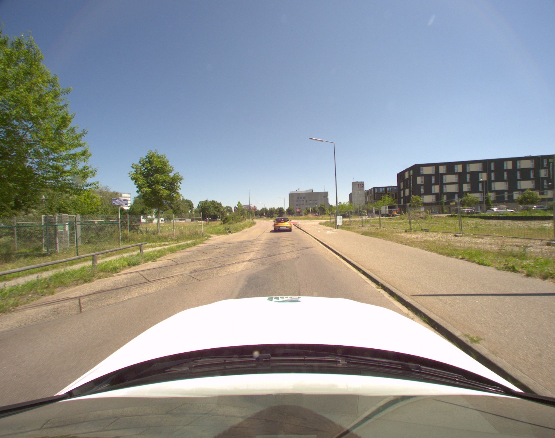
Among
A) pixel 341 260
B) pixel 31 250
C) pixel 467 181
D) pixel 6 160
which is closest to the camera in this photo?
pixel 341 260

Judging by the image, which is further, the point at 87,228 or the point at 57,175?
the point at 87,228

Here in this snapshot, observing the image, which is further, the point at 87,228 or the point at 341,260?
the point at 87,228

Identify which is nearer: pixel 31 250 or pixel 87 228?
pixel 31 250

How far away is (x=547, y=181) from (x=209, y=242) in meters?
94.5

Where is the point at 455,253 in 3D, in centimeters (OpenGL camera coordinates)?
(544, -111, -647)

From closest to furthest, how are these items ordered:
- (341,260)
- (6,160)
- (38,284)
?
1. (38,284)
2. (341,260)
3. (6,160)

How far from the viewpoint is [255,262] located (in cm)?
707

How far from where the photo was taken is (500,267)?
4937 mm

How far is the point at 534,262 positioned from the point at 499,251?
1.33 metres

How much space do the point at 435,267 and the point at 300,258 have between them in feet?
13.1

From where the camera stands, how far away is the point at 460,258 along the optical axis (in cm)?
615

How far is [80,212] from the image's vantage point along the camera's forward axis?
14.2 metres

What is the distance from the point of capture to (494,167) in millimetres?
62491

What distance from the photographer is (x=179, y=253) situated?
31.2ft

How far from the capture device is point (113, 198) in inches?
414

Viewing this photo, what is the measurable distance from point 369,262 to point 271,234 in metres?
12.1

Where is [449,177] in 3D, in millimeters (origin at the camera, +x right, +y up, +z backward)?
(52056, 12240, -64227)

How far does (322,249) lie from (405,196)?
79.2 m

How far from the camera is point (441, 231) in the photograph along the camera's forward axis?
13.5m

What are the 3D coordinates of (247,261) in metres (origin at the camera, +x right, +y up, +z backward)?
(-1.21, -1.55, -7.40)

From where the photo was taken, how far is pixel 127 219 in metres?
14.4

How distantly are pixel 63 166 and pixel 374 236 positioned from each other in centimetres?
1542
